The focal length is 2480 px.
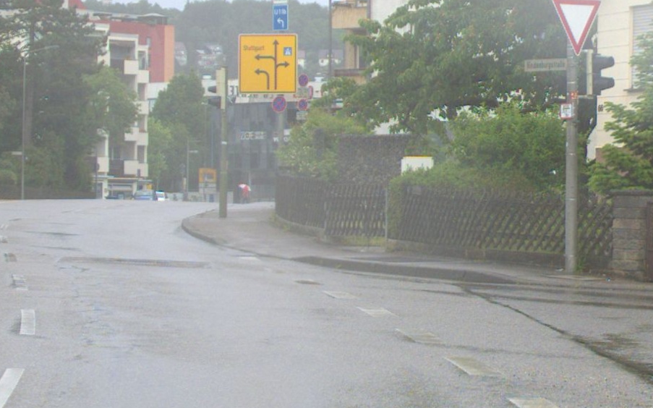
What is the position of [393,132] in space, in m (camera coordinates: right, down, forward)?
(1.42, -1.52, 52.78)

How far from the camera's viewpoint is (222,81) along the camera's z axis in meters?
62.5

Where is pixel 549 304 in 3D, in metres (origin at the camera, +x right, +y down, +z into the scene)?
(2.28, 1.02, 25.20)

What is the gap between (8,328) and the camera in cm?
2009

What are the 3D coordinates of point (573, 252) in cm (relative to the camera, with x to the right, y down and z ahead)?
(323, 62, 3234)

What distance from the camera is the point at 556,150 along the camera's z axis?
3614cm

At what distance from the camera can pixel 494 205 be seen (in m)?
33.6

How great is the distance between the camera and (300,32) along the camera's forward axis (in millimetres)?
62461

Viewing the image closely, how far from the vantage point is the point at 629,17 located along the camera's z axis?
38479 millimetres

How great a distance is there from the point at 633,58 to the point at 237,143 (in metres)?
25.3

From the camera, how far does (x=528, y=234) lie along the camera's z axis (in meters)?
32.9

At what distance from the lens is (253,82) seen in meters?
62.5

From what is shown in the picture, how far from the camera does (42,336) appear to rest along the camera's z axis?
1947 centimetres
